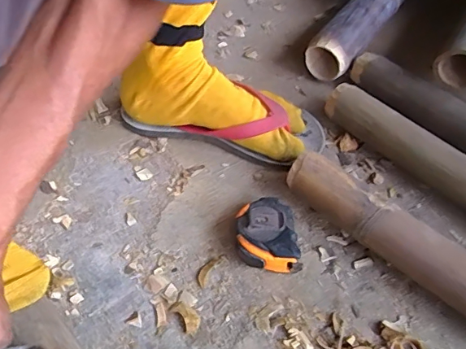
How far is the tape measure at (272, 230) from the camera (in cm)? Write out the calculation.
Edge pixels: (269, 197), (269, 271)
True size: about 7.1 cm
Apparent size = 271 - 197 = 74 px
Focal length: about 460 px
Depth = focal length * true size / apparent size = 460 * 7.1 / 74 = 44.1 cm
